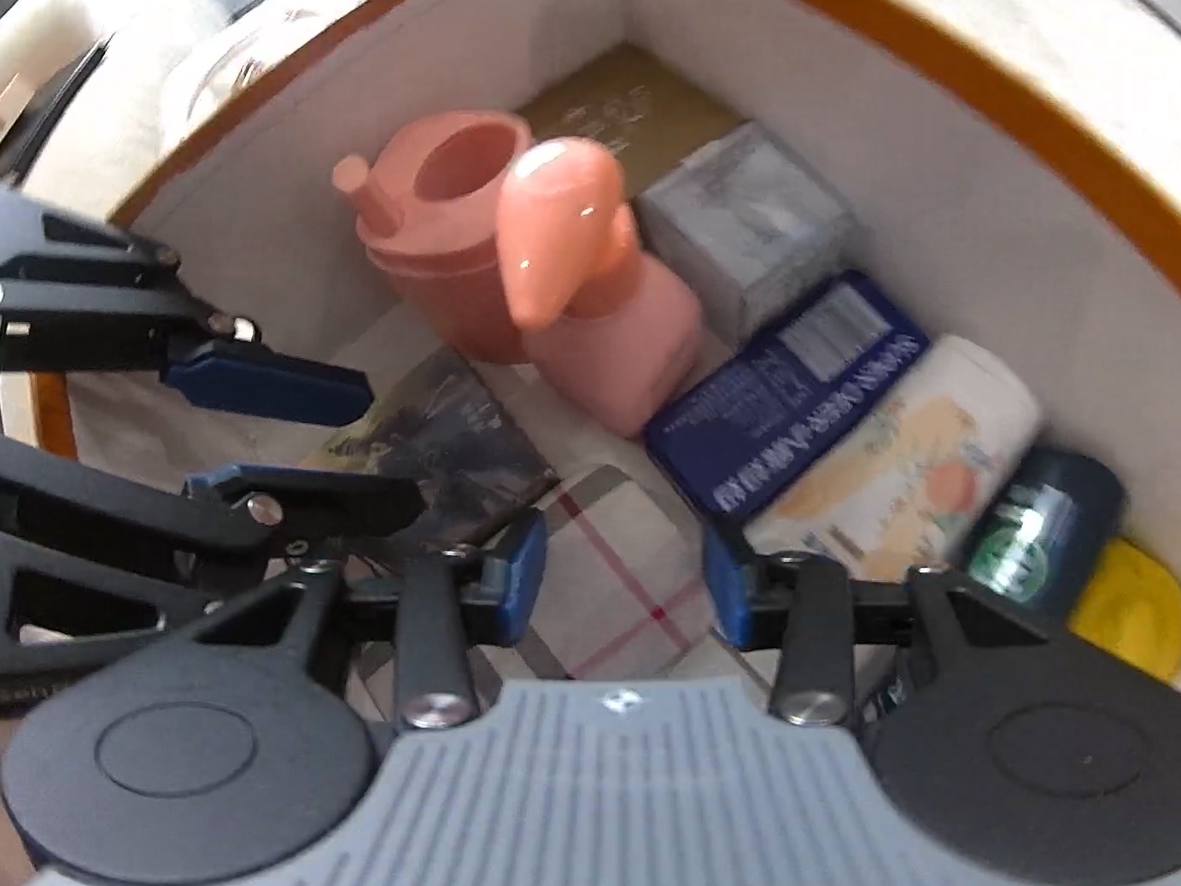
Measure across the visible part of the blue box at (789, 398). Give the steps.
True size ≈ 4.0 cm
Edges: (743, 346), (832, 446)
Apparent size = √((832 − 743)² + (446 − 346)²) = 134 px
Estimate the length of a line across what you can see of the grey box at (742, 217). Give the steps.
True size ≈ 5.3 cm
Edges: (697, 150), (797, 298)
Apparent size = √((797 − 697)² + (298 − 150)²) = 179 px
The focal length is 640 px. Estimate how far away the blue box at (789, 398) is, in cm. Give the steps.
Depth = focal length × true size / apparent size = 640 × 4.0 / 134 = 19.1 cm
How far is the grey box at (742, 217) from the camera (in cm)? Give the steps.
Depth = focal length × true size / apparent size = 640 × 5.3 / 179 = 18.9 cm
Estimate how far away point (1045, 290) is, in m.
0.126
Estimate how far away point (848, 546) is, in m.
0.163
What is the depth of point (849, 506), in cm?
16.6
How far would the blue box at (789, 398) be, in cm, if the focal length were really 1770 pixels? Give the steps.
Depth = focal length × true size / apparent size = 1770 × 4.0 / 134 = 52.8 cm
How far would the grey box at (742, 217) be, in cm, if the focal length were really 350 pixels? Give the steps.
Depth = focal length × true size / apparent size = 350 × 5.3 / 179 = 10.4 cm
